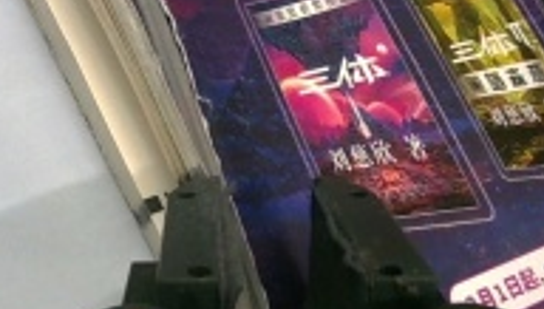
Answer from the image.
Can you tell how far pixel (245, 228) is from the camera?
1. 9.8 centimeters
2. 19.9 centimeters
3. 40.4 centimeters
1.
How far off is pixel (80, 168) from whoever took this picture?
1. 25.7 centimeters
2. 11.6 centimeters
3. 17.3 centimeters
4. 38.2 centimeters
2.
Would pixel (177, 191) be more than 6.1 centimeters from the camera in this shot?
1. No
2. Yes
2.
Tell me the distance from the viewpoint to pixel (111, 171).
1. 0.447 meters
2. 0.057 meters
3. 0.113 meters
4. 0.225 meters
3.
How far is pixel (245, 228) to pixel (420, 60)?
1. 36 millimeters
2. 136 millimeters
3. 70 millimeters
3.
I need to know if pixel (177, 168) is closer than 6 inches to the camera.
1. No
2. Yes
2.
